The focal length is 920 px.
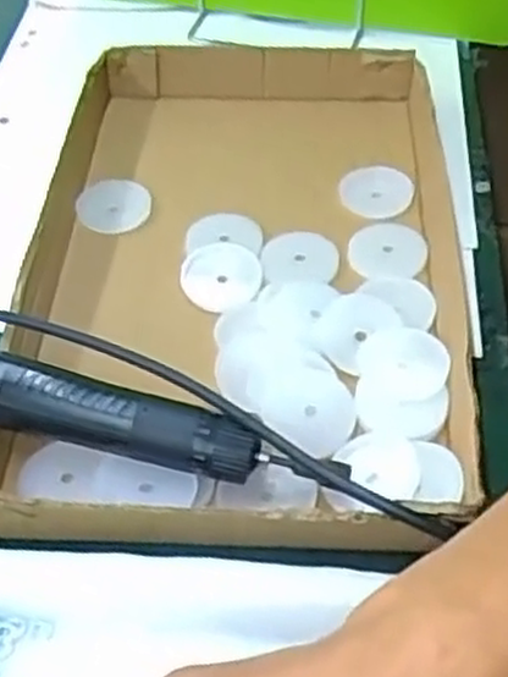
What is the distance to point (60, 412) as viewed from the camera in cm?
47.3

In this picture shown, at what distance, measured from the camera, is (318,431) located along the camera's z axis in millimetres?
506

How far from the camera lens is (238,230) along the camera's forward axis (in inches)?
24.40

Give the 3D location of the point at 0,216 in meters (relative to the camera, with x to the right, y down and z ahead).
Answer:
(-0.171, -0.082, 0.620)

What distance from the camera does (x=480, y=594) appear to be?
304 mm

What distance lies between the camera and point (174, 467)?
47.4 centimetres

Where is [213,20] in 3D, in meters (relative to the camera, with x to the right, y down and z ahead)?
(-0.036, -0.283, 0.817)

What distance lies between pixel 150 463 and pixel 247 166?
355 mm

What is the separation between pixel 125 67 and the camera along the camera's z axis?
71.6 cm

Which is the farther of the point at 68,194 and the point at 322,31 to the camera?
the point at 322,31

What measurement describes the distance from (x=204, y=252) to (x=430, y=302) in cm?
15.1

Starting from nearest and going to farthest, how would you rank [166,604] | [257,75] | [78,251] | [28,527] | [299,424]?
[166,604] → [28,527] → [299,424] → [78,251] → [257,75]

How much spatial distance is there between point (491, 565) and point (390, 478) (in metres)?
0.162

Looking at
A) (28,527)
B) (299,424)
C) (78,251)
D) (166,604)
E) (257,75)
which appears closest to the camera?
(166,604)

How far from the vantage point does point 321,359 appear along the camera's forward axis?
1.734 feet

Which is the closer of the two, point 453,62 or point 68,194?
point 68,194

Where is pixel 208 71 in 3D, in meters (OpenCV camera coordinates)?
(-0.036, -0.210, 0.722)

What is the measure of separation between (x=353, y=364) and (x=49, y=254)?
0.201 meters

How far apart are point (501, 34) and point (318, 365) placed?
54.8 cm

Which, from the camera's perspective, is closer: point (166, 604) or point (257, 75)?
point (166, 604)

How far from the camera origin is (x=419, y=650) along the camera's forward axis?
11.30 inches

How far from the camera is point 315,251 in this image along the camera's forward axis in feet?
1.984

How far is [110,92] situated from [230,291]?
0.238m
